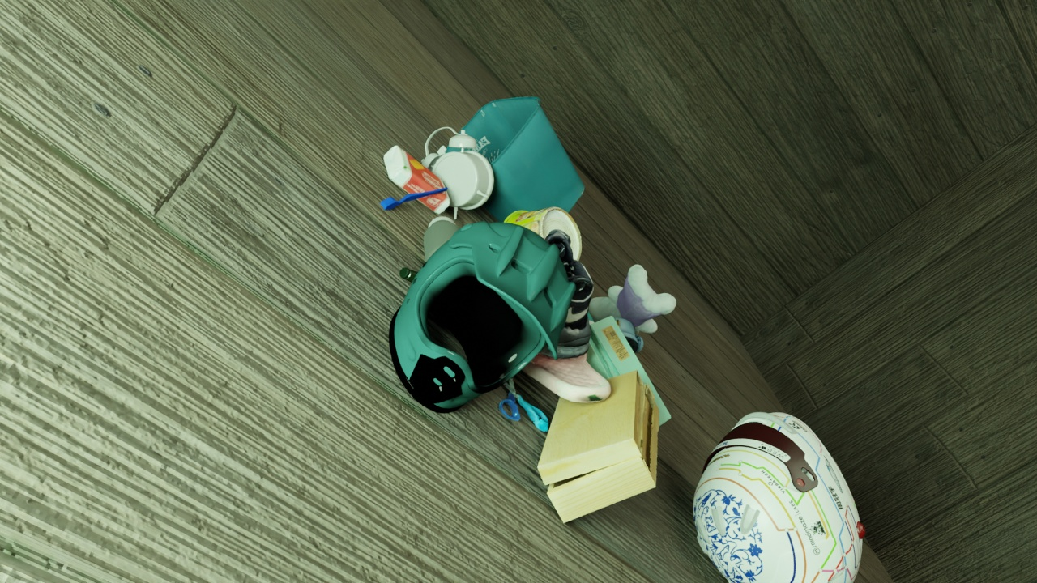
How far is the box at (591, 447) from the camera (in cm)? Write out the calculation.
Endpoints: (538, 470), (659, 422)
Actual span ≈ 16.9 cm
Span in the image = √((659 - 538)² + (470 - 422)²) = 130 px
Focal length ≈ 740 px
Depth = focal length × actual span / span in the image = 740 × 16.9 / 130 = 96.2 cm
